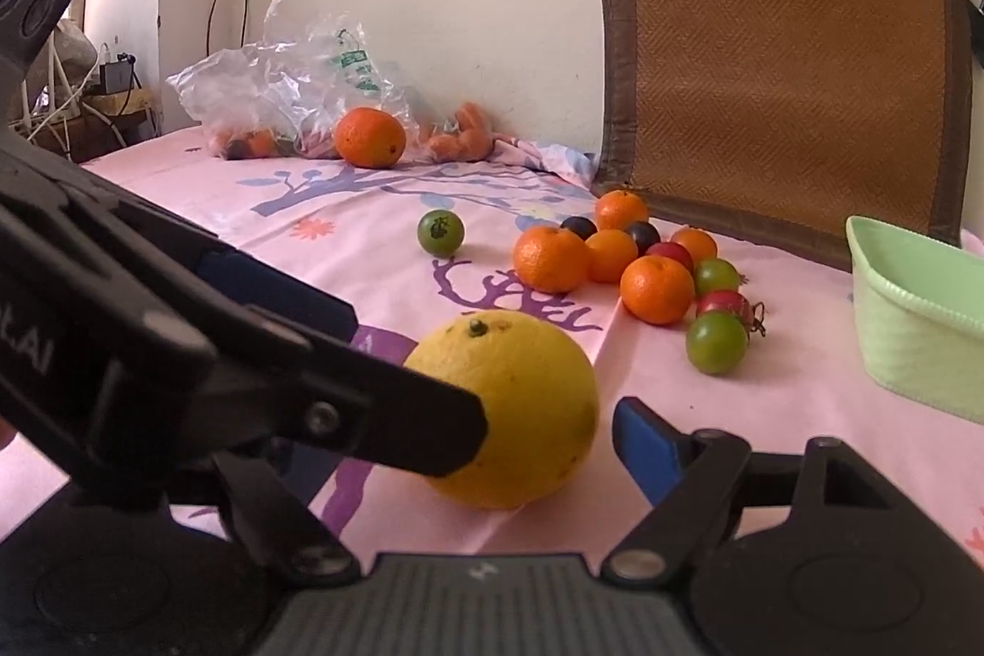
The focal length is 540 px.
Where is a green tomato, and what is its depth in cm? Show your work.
Location: (441, 228)
Opposite edges: (441, 209), (441, 257)
Size in pixels = 257 - 209 = 48 px
True size ≈ 2.8 cm
Distance from the camera = focal length × true size / size in pixels = 540 × 2.8 / 48 = 31.5 cm
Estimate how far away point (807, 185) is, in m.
0.435
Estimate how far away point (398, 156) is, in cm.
52.1
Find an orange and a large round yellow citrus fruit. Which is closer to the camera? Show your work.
Orange: pixel (656, 287), depth ≈ 25.1 cm
Large round yellow citrus fruit: pixel (533, 381), depth ≈ 13.7 cm
Comparison: 13.7 < 25.1
Answer: large round yellow citrus fruit
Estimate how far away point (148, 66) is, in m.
0.729
